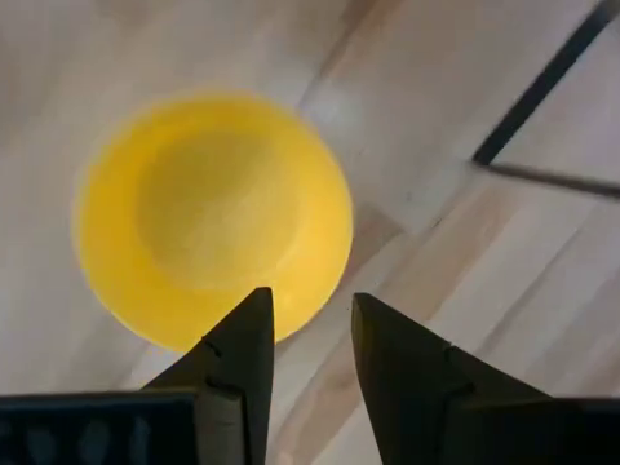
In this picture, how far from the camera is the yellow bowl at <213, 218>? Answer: 8.6 inches.
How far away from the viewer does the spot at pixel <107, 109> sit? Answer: 7.8 inches.
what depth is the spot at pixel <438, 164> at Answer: 9.6 inches.
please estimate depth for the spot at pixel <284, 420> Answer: 10.8 inches.
